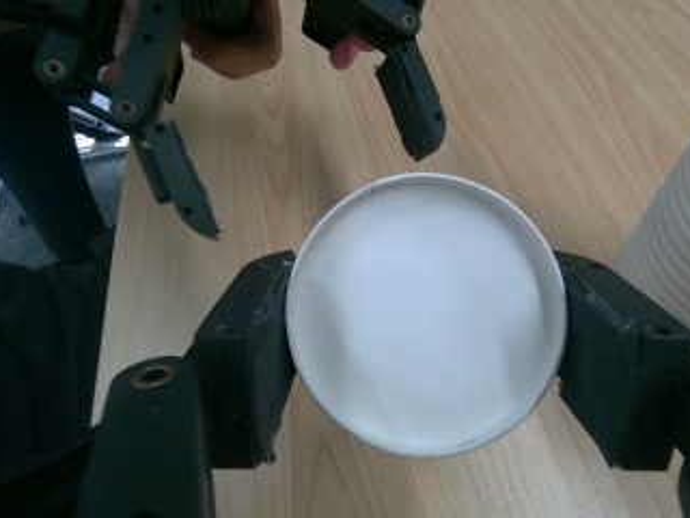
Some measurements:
Is the single paper cup at 423,314 further back in the scene than the surface at 240,234?

no

Is the surface at 18,102 further back in the scene than the surface at 555,102?

yes

Is the surface at 525,98 further back in the scene than the surface at 447,488?

yes

Is the surface at 132,318 further back in the scene than the surface at 512,63?

no

What's the spatial distance between the single paper cup at 423,314 and the surface at 555,102 in m?

about 0.279 m

So how far is the surface at 447,488 from the surface at 525,98 in m?

about 0.252 m

